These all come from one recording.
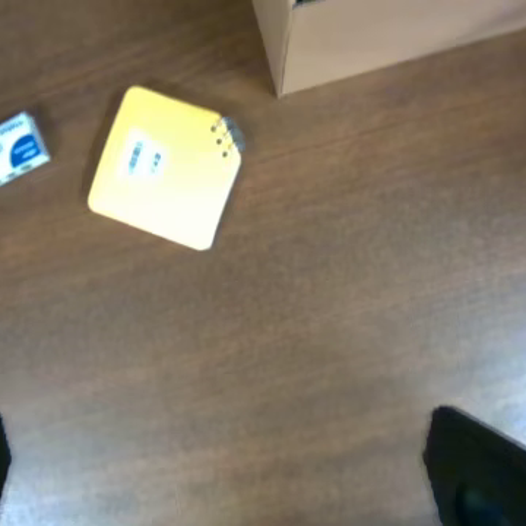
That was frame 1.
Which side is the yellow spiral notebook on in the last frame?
left

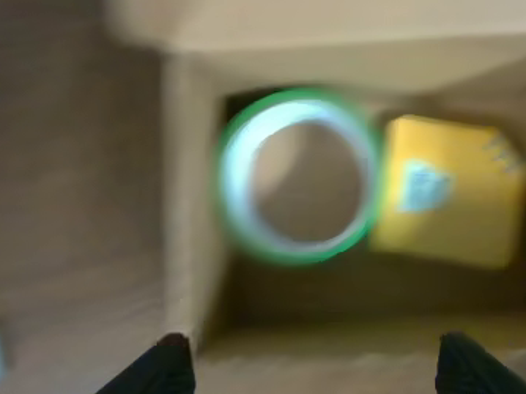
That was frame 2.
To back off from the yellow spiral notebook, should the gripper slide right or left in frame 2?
left

